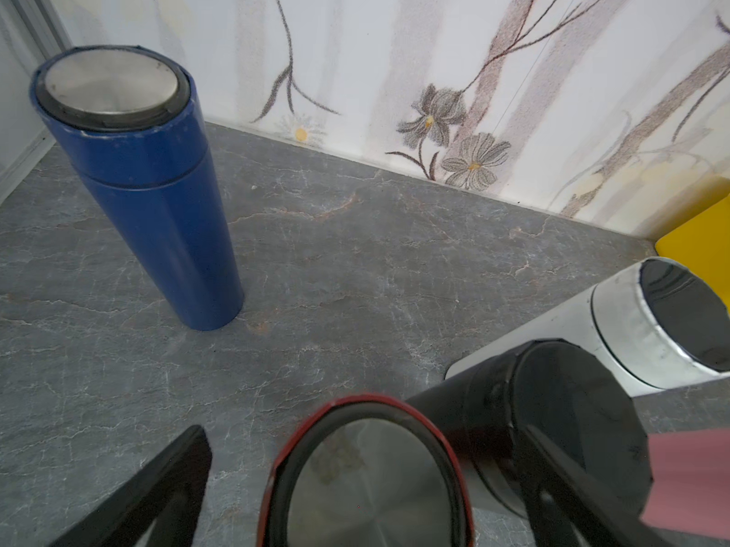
The blue thermos near (148, 190) is at a depth of 14.9 centimetres.
Point (618, 353) sits 16.6 centimetres from the camera.
The depth of point (160, 341) is 28.6 centimetres.
The distance from the camera to point (69, 435) exceeds that to point (140, 224) by 7.5 centimetres.
Looking at point (231, 34) and point (613, 468), the camera sits closer to point (613, 468).
From where the picture was taken, point (293, 131) is about 47.3 centimetres away.
The straight-line distance between point (293, 131) and point (613, 468) is 49.6 centimetres.
